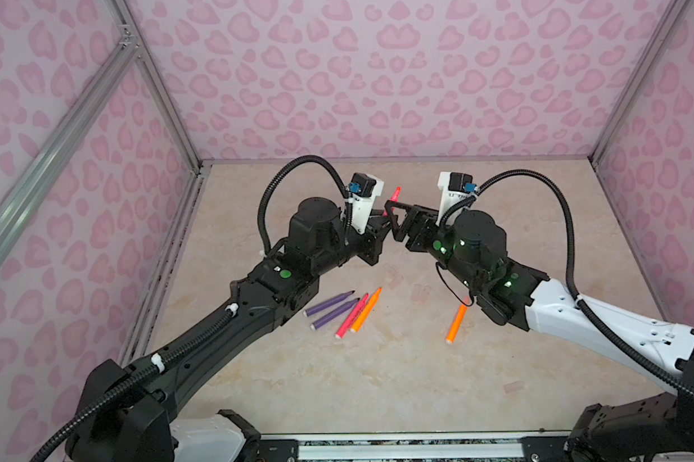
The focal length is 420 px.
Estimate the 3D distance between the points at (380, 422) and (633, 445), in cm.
41.9
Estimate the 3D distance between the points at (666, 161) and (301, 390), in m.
0.975
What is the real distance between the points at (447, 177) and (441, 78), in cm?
47.7
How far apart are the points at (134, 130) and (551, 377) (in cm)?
106.6
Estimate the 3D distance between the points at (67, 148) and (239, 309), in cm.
47.3
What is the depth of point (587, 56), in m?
1.024
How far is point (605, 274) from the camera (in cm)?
99.5
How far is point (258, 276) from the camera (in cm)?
57.5
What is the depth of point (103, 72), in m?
0.851
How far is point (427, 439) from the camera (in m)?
0.783
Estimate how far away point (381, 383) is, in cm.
84.2
